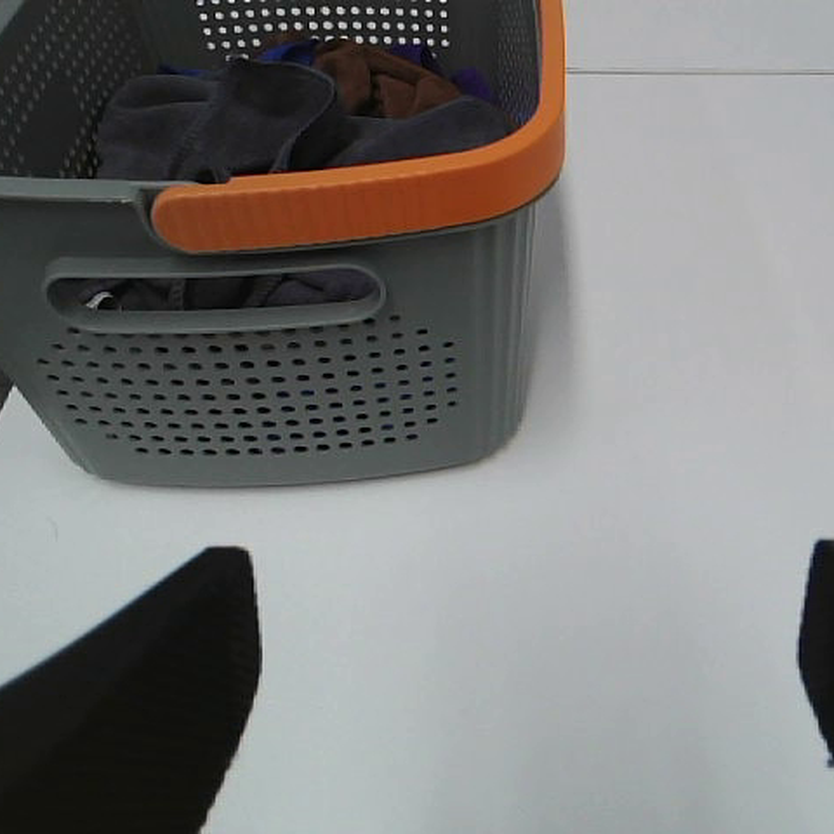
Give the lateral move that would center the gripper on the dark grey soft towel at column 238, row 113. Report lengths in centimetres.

Should be 14.8 cm left.

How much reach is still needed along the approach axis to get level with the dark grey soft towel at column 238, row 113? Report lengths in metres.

0.377 m from the fingertips.

